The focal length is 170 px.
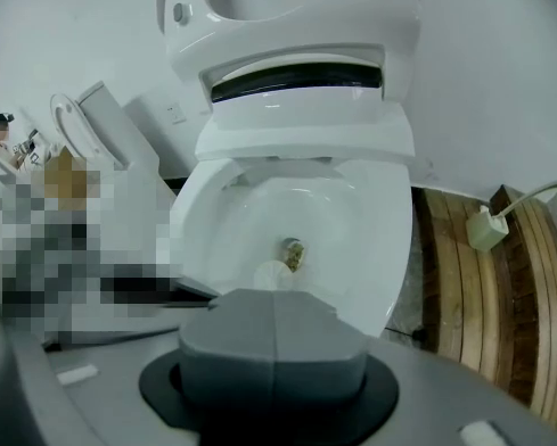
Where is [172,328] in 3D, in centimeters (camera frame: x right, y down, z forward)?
(-5.4, 5.3, 6.9)

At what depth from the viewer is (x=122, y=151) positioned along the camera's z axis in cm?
48.9

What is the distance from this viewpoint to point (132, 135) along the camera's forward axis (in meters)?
0.52

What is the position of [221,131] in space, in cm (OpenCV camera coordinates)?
(-11.3, -18.7, 32.0)

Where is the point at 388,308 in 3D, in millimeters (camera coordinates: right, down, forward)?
(115, 86, 147)

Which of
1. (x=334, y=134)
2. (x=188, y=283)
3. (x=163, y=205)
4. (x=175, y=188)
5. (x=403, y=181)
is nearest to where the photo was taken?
(x=188, y=283)

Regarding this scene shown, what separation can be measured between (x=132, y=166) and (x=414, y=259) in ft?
3.62

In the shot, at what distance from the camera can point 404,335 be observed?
39.0cm

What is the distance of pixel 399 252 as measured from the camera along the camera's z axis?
174mm

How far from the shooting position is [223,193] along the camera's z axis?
0.37 m

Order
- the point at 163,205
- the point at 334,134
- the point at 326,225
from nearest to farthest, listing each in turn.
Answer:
the point at 334,134 → the point at 326,225 → the point at 163,205

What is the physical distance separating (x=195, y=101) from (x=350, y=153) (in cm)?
30.9

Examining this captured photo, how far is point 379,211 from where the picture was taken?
21.6cm

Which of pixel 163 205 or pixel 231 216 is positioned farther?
pixel 163 205

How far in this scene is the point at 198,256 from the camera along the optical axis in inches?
11.54

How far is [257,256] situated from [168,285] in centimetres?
30.7

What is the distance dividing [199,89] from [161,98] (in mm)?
428

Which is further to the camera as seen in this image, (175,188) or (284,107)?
(175,188)

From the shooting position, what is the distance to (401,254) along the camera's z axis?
0.17 metres

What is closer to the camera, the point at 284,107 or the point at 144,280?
the point at 144,280

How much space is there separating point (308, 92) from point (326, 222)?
253mm

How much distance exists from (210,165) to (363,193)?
29.5 cm

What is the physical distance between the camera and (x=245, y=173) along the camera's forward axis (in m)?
0.38
